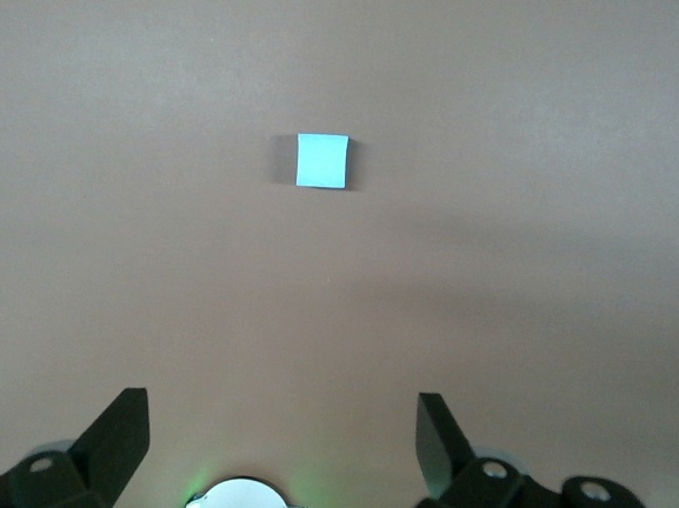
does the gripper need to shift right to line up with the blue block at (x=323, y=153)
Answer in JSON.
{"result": true}
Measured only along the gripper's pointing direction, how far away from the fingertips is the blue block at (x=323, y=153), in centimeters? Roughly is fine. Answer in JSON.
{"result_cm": 39}
